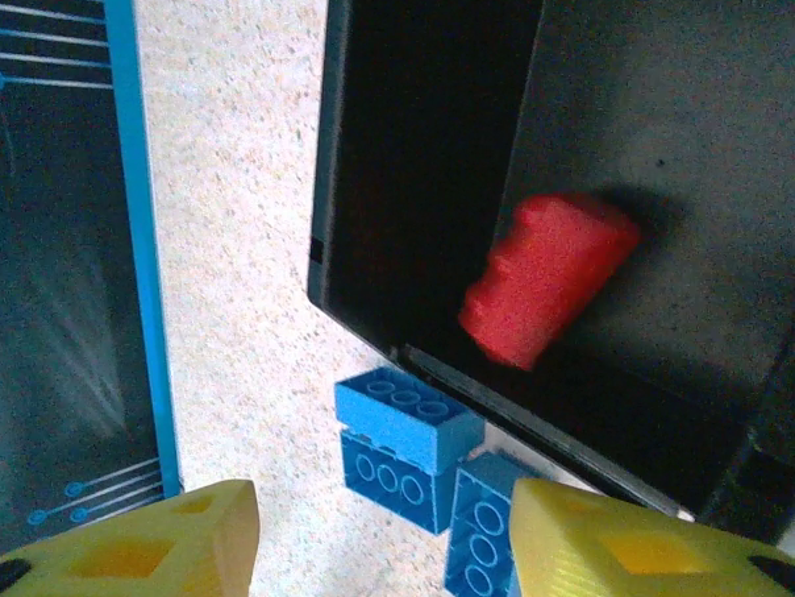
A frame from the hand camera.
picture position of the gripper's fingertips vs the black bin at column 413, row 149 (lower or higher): Lower.
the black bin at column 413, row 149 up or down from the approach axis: Up.
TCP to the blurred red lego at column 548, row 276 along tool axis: 6.4 centimeters.
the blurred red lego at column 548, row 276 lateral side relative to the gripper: Right.
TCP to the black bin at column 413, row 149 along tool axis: 8.1 centimeters.
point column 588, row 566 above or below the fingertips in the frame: Below.
